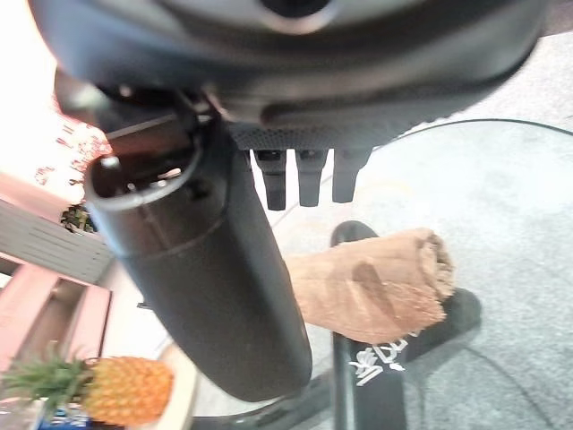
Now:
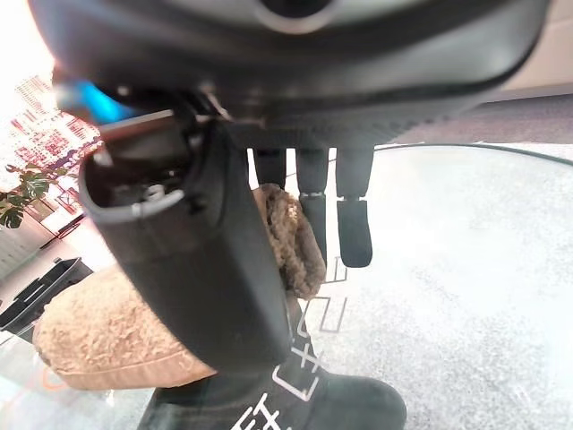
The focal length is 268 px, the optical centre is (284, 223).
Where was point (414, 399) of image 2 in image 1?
[486, 295]
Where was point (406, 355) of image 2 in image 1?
[475, 264]
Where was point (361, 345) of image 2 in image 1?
hidden
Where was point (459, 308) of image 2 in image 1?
[519, 218]
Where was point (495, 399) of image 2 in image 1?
[556, 284]
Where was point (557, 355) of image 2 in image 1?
out of view
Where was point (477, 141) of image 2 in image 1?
hidden
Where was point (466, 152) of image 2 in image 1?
hidden
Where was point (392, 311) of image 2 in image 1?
[457, 232]
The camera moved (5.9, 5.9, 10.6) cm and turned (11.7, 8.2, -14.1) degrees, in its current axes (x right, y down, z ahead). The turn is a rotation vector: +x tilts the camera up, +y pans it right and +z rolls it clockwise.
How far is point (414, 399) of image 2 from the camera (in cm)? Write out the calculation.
Same point in image 1: (486, 295)
Lens distortion: small
With the camera's turn undone = (486, 295) rotated by (-11.7, -8.2, 14.1) degrees = (418, 392)
Parallax in y = 392 - 399 = -7 px, too small to triangulate
Depth by eye ≈ 37.4 cm
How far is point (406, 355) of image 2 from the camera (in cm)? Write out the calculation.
Same point in image 1: (475, 264)
Lens distortion: small
With the camera's turn undone = (475, 264) rotated by (-11.7, -8.2, 14.1) degrees = (411, 357)
Parallax in x = 411 - 406 = 5 px, too small to triangulate
Depth by eye ≈ 42.5 cm
